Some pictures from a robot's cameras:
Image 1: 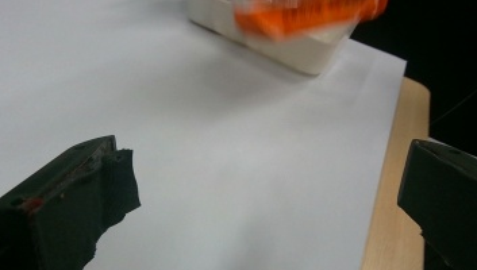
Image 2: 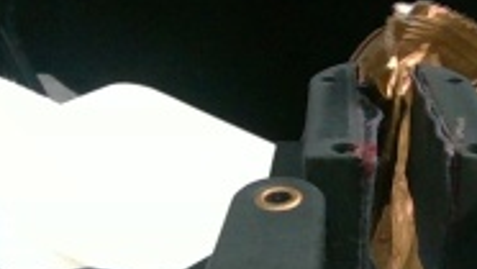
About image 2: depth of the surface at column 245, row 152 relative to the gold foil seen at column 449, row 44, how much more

267 mm

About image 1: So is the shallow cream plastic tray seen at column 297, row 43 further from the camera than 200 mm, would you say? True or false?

true

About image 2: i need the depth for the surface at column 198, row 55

1299 mm

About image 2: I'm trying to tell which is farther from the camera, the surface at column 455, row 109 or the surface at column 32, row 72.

the surface at column 32, row 72

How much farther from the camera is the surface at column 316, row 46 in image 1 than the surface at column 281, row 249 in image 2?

290 mm

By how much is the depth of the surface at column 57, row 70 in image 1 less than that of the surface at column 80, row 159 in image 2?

132 mm

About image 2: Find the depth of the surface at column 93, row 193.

381 mm

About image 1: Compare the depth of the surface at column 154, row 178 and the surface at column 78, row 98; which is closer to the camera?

the surface at column 154, row 178

